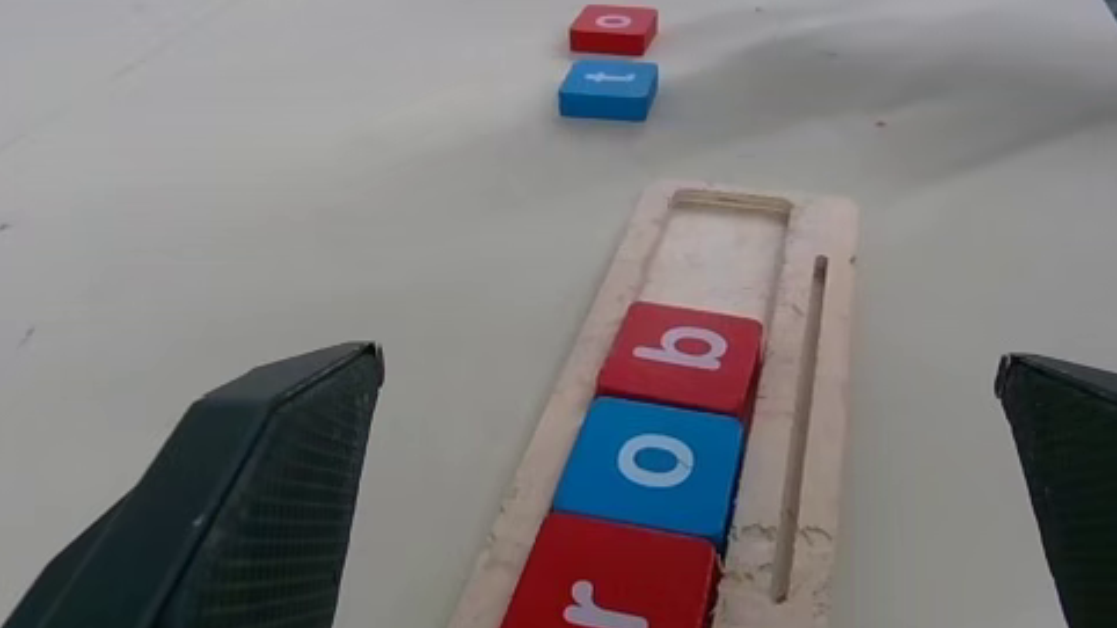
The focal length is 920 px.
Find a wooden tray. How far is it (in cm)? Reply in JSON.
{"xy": [763, 256], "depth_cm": 25.6}
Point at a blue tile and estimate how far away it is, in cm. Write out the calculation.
Position in the image: (652, 464)
Edge pixels: (573, 447), (733, 484)
Span in the image = sqrt((733 - 573)^2 + (484 - 447)^2) = 164 px
Real span ≈ 3.3 cm
Depth = focal length * real span / span in the image = 920 * 3.3 / 164 = 18.5 cm
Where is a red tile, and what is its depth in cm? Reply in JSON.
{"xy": [606, 626], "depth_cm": 15.3}
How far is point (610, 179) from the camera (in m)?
0.31
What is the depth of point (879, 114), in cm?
34.2
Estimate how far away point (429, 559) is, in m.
0.18
